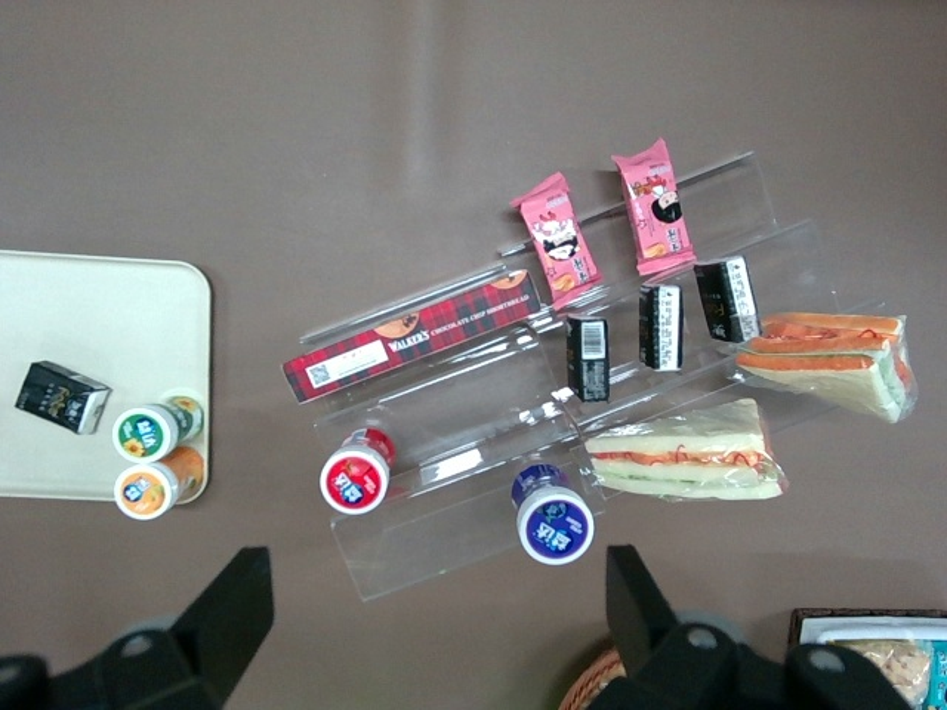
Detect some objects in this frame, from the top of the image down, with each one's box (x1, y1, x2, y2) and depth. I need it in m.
pink snack packet: [611, 139, 695, 275], 0.553 m
clear plastic display stand: [302, 154, 838, 601], 0.632 m
pink snack packet: [510, 173, 599, 309], 0.553 m
white tray: [0, 251, 212, 500], 0.610 m
packaged food: [694, 256, 761, 343], 0.492 m
packaged food: [283, 269, 542, 404], 0.514 m
packaged food: [639, 284, 684, 371], 0.489 m
wrapped sandwich: [737, 312, 916, 423], 0.392 m
small black box: [567, 317, 610, 402], 0.489 m
small black box: [15, 361, 111, 435], 0.585 m
packaged food: [112, 395, 204, 463], 0.539 m
wrapped sandwich: [586, 398, 786, 500], 0.406 m
packaged food: [320, 427, 395, 515], 0.463 m
packaged food: [114, 447, 206, 521], 0.543 m
packaged food: [512, 463, 595, 565], 0.413 m

